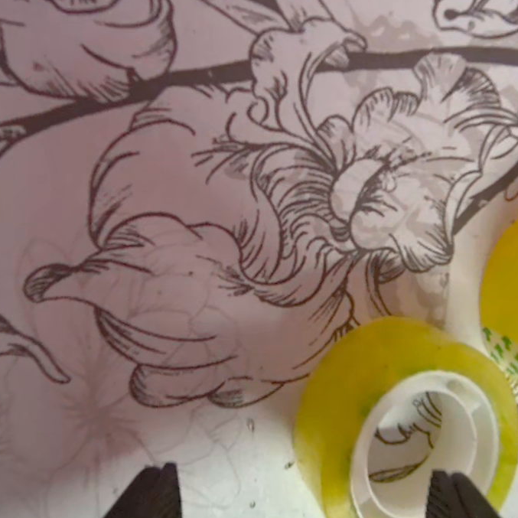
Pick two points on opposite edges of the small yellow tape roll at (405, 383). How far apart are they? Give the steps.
True size ≈ 4.6 cm
Edge pixels: (323, 510), (489, 359)
Apparent size = √((489 - 323)² + (510 - 359)²) = 224 px
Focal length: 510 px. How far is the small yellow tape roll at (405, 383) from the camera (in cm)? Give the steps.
Distance = focal length · true size / apparent size = 510 · 4.6 / 224 = 10.5 cm
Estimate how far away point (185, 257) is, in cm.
10.5
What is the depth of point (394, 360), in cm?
10.6
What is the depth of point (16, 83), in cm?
9.4
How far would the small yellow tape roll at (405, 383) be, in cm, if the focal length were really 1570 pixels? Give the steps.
Distance = focal length · true size / apparent size = 1570 · 4.6 / 224 = 32.2 cm
